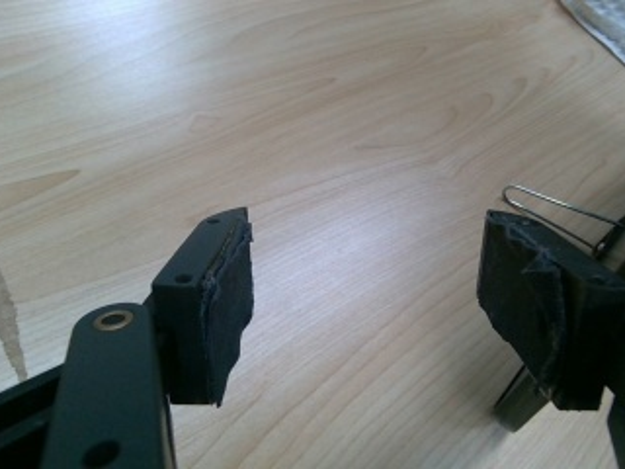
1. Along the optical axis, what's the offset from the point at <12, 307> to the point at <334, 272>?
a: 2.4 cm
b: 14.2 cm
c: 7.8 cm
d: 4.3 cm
d: 4.3 cm
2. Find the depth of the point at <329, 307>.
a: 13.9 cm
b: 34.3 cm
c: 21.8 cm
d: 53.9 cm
c: 21.8 cm
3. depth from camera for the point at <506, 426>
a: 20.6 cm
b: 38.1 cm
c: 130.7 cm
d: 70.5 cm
a: 20.6 cm
